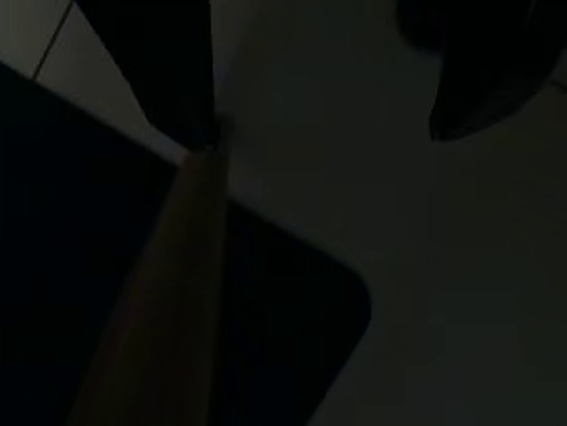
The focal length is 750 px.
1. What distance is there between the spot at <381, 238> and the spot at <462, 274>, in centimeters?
8 cm.
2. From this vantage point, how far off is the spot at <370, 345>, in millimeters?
708 mm.
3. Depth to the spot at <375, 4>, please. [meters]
0.66 m.
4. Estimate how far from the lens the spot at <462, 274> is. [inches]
27 in.
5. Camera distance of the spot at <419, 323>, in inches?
28 in.
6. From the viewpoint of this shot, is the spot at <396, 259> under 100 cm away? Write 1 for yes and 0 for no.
1
